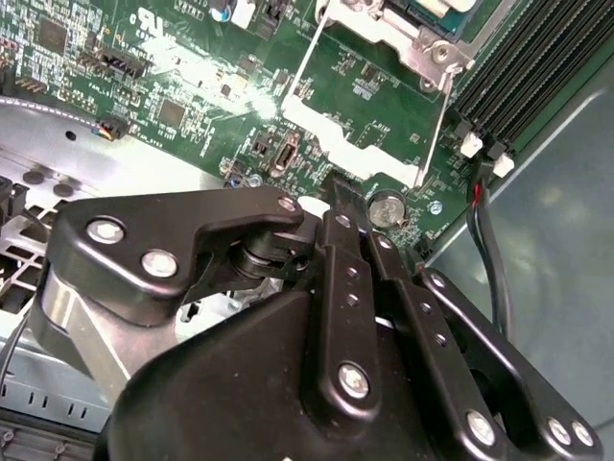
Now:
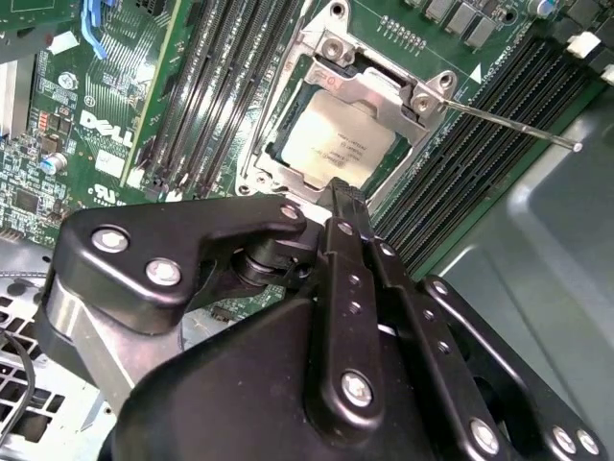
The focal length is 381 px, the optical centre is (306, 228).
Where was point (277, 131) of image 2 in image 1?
out of view
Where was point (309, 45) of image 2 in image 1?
out of view
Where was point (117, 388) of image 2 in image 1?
on the gripper
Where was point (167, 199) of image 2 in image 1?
[236, 7]
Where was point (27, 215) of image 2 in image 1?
[51, 58]
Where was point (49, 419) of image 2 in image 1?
hidden
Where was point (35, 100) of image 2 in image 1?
out of view
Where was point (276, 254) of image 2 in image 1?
moved
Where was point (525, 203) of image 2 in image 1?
out of view
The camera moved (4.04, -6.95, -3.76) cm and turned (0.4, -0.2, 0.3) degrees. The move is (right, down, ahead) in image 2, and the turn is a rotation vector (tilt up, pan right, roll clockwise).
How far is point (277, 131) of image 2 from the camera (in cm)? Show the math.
Same point in image 1: out of view, so can't triangulate
Depth by eye ≈ 17.8 cm
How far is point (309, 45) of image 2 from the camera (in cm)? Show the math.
Same point in image 1: out of view, so can't triangulate
Depth by eye ≈ 15.8 cm
